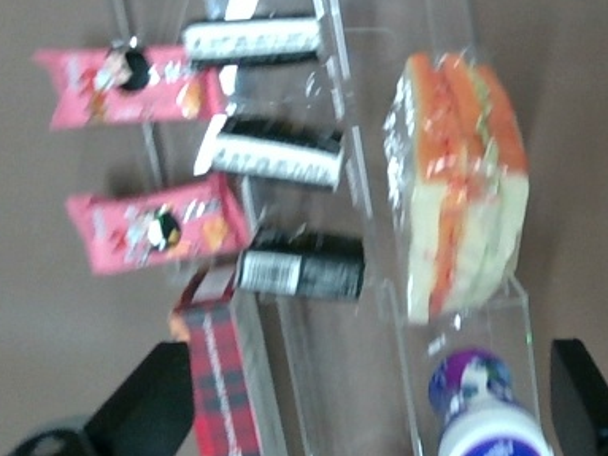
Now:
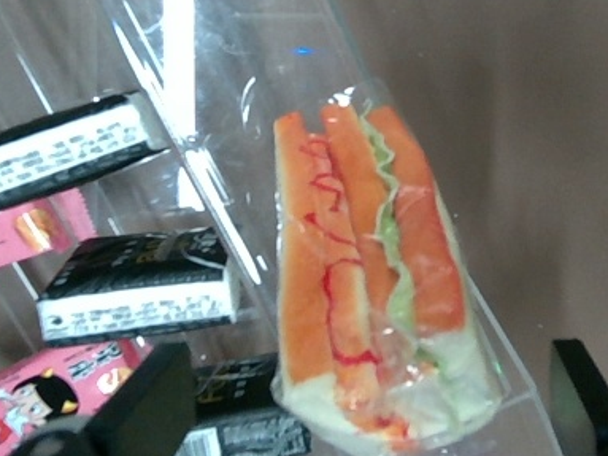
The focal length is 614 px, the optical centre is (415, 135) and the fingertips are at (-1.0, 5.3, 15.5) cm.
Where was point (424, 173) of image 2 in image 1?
[510, 108]
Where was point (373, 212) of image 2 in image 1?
[474, 120]
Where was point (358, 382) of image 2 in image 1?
[455, 195]
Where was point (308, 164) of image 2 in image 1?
[431, 85]
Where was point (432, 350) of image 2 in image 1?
[504, 187]
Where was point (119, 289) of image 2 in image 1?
[268, 144]
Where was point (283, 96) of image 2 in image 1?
[415, 45]
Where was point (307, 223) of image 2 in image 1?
[433, 115]
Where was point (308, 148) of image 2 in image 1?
[432, 77]
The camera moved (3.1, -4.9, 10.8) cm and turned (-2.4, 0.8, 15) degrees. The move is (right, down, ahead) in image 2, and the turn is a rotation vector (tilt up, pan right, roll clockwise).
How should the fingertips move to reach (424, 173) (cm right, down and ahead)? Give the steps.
In image 1: (510, 108)
Lens distortion: small
With the camera's turn undone = (510, 108) rotated by (2.4, -0.8, -15) degrees = (488, 60)
Disparity in y = 60 - 173 = -113 px
Pixels from centre = 60 - 135 = -75 px
Depth = (focal length * move down - pixels from centre * move ahead) / disparity = (614 * (-4.9) - (-75) * 10.8) / (-113) = (-3008.6 - (-810)) / (-113) = -2198.6 / (-113) = 19.5 cm
Right of the camera = (x - centre x) * depth / focal length = (424 - 415) * 19.5 / 614 = 0.3 cm
Down from the camera = (y - centre y) * depth / focal length = (173 - 135) * 19.5 / 614 = 1.2 cm
Offset = (right, down, depth) - fingertips = (0.3, 1.2, 19.5) - (-1.0, 5.3, 15.5) = (1.3, -4.1, 4.0) cm
If I closed now, would that point be between the fingertips? no
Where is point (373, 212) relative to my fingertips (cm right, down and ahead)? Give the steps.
In image 1: (474, 120)
Lens distortion: small
With the camera's turn undone = (474, 120) rotated by (2.4, -0.8, -15) degrees = (456, 81)
Disparity in y = 81 - 212 = -131 px
Pixels from centre = 81 - 135 = -54 px
Depth = (focal length * move down - pixels from centre * move ahead) / disparity = (614 * (-4.9) - (-54) * 10.8) / (-131) = (-3008.6 - (-583.2)) / (-131) = -2425.4 / (-131) = 18.5 cm
Right of the camera = (x - centre x) * depth / focal length = (373 - 415) * 18.5 / 614 = -1.3 cm
Down from the camera = (y - centre y) * depth / focal length = (212 - 135) * 18.5 / 614 = 2.3 cm
Offset = (right, down, depth) - fingertips = (-1.3, 2.3, 18.5) - (-1.0, 5.3, 15.5) = (-0.3, -3.0, 3.0) cm
If I closed now, would that point be between the fingertips? no
